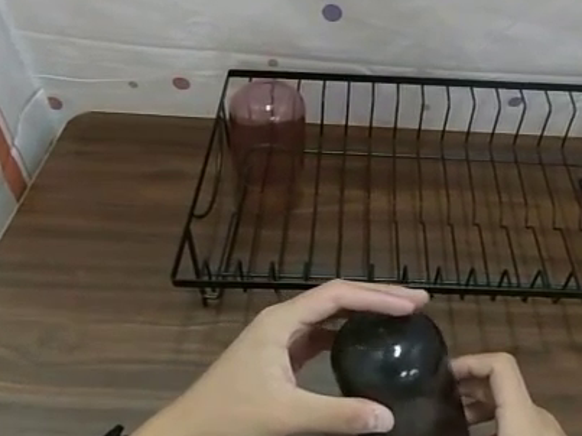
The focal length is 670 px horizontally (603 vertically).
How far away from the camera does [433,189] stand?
65.0cm

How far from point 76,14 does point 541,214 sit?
51.1 cm

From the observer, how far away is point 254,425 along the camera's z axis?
38.1cm

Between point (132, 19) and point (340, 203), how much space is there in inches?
11.52

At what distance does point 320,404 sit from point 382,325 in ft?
0.202

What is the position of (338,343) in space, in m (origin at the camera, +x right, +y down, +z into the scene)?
(0.029, 0.083, 0.406)

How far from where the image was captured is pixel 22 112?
75.9cm

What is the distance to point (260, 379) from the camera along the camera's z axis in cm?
39.1

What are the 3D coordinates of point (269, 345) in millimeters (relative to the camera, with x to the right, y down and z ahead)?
(-12, 82, 396)

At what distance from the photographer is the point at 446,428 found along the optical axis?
0.428m

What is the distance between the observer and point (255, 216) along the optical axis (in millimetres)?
640

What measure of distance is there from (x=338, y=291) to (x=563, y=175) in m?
0.372

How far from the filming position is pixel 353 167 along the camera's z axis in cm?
68.5

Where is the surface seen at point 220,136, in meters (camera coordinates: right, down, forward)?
(-0.066, -0.086, 0.632)

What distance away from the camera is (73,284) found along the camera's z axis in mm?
629

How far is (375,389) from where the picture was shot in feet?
1.285
